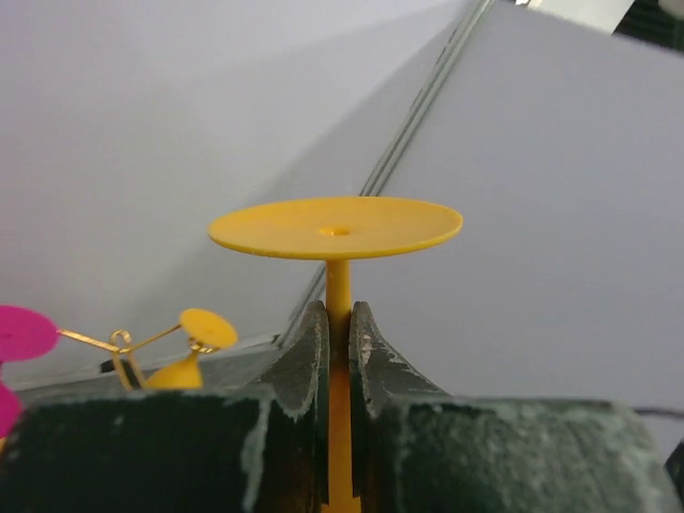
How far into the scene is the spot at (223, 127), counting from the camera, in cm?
Roughly 61.1 centimetres
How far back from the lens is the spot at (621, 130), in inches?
Roughly 28.2 inches
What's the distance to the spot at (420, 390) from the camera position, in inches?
Roughly 3.0 inches
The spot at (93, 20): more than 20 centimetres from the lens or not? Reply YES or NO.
YES
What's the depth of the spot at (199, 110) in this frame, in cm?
Roughly 56.8 centimetres
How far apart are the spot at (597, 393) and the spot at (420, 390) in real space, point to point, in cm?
Roughly 79.9 centimetres
